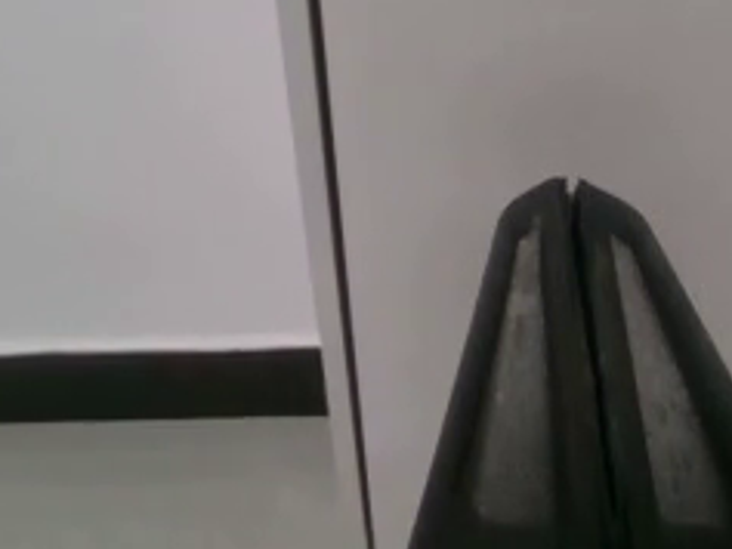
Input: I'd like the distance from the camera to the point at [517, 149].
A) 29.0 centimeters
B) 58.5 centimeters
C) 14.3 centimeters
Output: A) 29.0 centimeters
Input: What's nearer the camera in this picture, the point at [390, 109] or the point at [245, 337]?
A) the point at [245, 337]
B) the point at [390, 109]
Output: B) the point at [390, 109]
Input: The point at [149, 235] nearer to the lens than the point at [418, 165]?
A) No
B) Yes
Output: A) No
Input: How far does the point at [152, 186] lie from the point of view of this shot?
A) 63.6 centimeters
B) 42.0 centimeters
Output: A) 63.6 centimeters
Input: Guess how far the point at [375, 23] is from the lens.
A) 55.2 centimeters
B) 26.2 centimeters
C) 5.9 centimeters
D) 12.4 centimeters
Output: B) 26.2 centimeters
